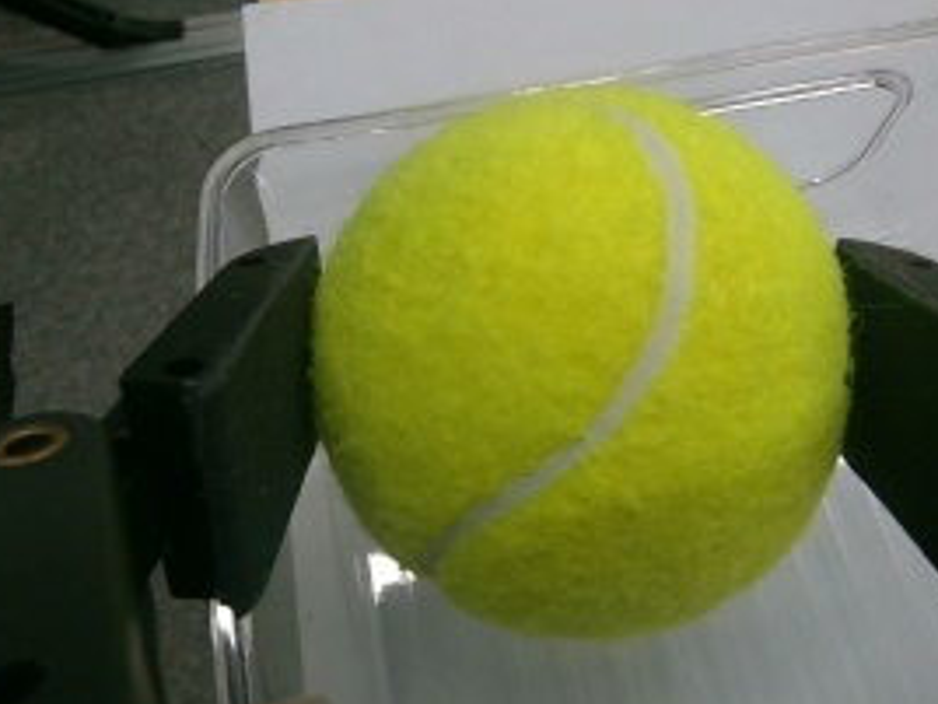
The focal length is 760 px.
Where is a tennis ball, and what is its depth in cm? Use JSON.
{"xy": [582, 313], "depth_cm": 8.0}
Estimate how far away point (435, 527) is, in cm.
8.8
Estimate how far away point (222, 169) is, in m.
0.112
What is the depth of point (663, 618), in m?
0.090
